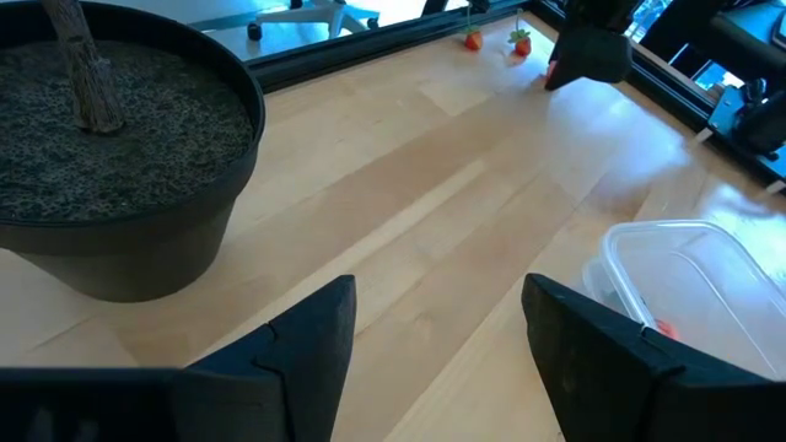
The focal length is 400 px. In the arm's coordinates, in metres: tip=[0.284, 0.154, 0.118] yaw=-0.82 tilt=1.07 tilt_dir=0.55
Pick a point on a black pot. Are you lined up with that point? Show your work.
Black pot: at (156, 255)
Going straight down, the gripper lands at: (329, 414)
Error right in the image ≈ -0.091 m
Error up in the image ≈ 0.039 m
Image right, in the arm's axes = (cos(yaw), sin(yaw)) = (cos(-0.82), sin(-0.82)) = (0.682, -0.731)
Image up, in the arm's axes = (-sin(yaw), cos(yaw)) = (0.731, 0.682)
Move = error right × image right + error up × image up = -0.091 × (0.682, -0.731) + 0.039 × (0.731, 0.682) = (-0.034, 0.093) m
New position = tip + move = (0.284, 0.154) + (-0.034, 0.093) = (0.250, 0.247) m
Length of the move = √((-0.034)² + 0.093²) = 0.099 m
Lined up (within 0.02 m)? 0.099 ≥ 0.02, so no
